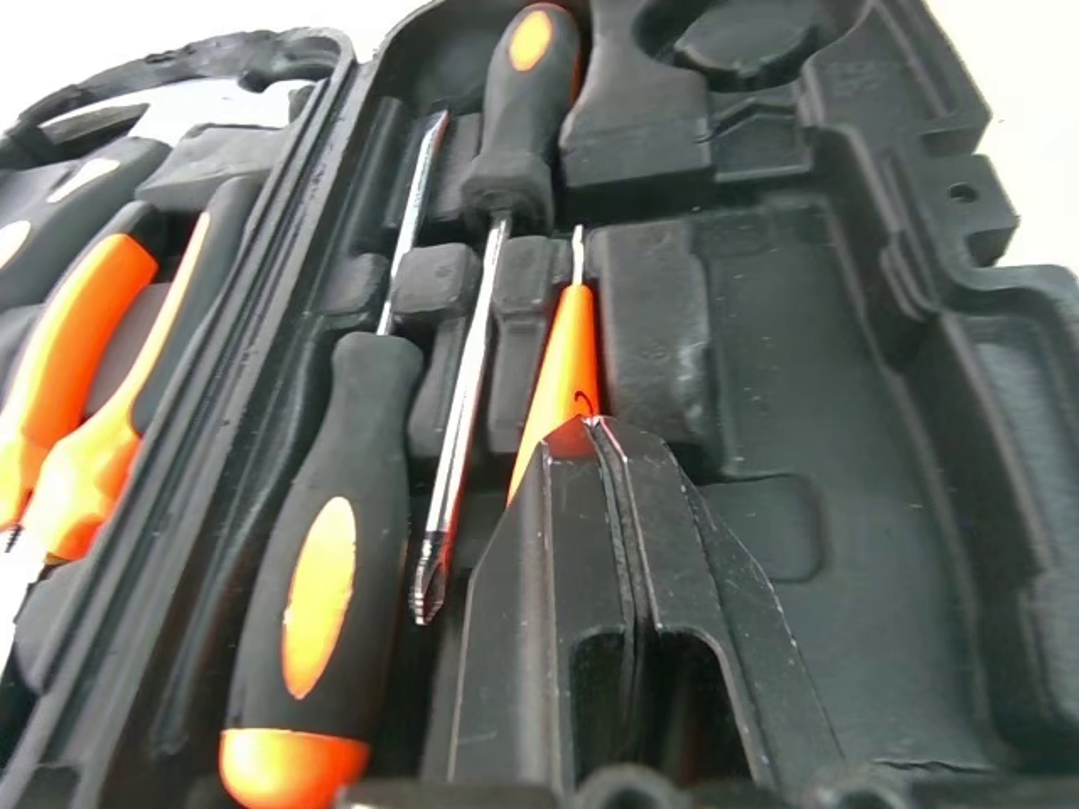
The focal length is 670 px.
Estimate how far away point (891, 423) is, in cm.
11.5
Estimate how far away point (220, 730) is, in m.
0.103
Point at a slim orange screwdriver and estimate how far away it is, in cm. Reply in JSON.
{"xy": [567, 363], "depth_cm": 11.9}
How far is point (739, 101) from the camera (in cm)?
15.8
